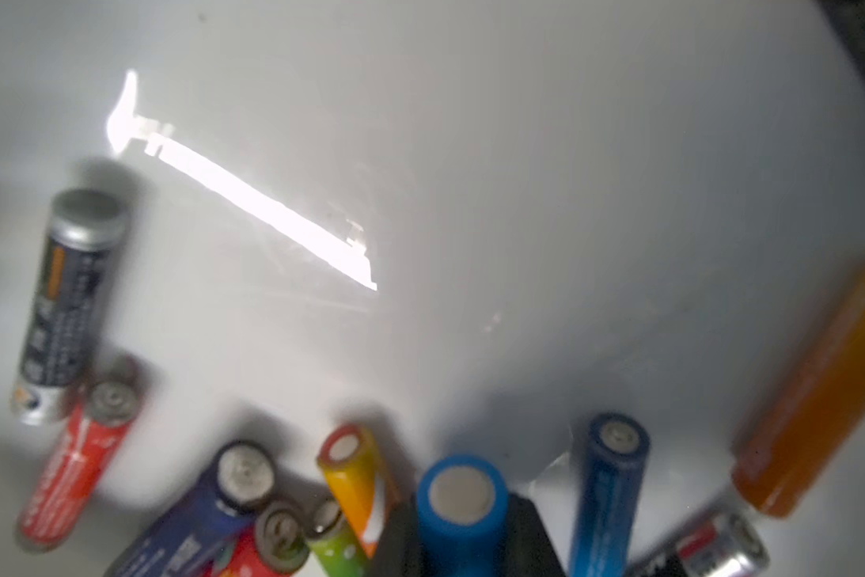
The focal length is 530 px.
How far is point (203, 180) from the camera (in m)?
0.08
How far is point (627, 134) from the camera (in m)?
0.07
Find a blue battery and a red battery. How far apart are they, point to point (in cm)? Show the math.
Blue battery: at (176, 548), depth ≈ 10.8 cm
Red battery: at (102, 415), depth ≈ 9.5 cm
Gap in the image plane ≈ 3.0 cm
Depth gap = 10.8 - 9.5 = 1.3 cm
Straight-line distance = √(gap in the image plane² + depth gap²) = √(3.0² + 1.3²) = 3.3 cm
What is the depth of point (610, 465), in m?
0.09
